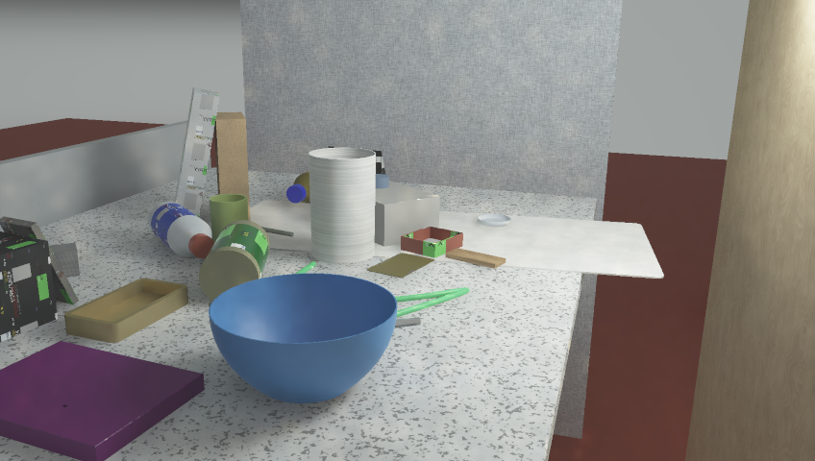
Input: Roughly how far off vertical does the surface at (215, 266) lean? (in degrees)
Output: 0 degrees
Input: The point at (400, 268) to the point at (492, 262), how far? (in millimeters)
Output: 120 mm
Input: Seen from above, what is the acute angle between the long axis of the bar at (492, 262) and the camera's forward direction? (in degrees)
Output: 55 degrees
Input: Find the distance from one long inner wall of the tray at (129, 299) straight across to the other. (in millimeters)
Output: 55 mm
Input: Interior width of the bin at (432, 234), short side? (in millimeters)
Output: 53 mm
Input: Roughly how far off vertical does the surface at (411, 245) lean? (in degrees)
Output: 0 degrees
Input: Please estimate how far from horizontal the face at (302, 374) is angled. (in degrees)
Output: 69 degrees
